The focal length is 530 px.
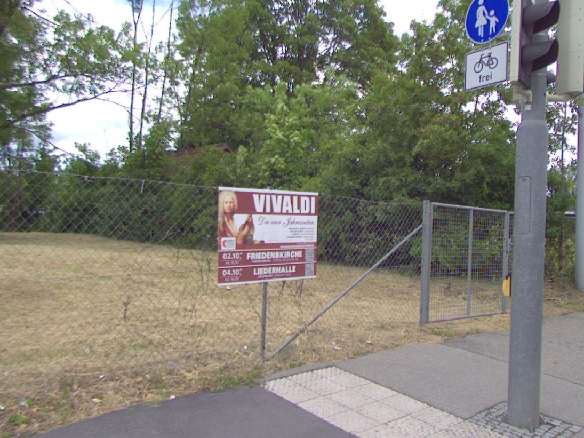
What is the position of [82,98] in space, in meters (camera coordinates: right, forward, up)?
(-6.72, 17.10, 3.72)

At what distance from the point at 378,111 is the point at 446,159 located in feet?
5.52

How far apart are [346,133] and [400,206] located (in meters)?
4.69

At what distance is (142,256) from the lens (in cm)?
1225

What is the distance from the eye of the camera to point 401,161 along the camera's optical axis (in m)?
11.6

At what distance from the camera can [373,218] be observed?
1155cm

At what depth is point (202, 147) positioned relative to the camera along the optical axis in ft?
64.0

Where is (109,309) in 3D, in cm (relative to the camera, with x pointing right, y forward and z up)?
(-234, 680, -111)

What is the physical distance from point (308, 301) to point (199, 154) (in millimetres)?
9716

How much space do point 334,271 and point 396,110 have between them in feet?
12.3

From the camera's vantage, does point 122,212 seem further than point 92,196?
No

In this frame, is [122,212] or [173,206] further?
[122,212]

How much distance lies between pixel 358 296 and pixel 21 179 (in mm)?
29156

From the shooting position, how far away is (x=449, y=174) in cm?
1066

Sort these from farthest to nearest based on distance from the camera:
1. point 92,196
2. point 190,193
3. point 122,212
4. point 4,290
point 92,196 > point 122,212 > point 190,193 > point 4,290

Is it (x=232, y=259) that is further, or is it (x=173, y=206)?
(x=173, y=206)

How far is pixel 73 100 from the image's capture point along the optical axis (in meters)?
17.9

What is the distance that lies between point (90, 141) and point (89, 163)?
119 centimetres

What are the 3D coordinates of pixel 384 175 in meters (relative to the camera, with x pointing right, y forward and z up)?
(1.93, 10.96, 0.87)

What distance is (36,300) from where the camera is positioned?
7.15 meters

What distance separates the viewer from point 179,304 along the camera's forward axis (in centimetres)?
716

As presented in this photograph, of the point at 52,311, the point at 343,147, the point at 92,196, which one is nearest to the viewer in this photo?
the point at 52,311

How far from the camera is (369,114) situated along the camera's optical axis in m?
11.1
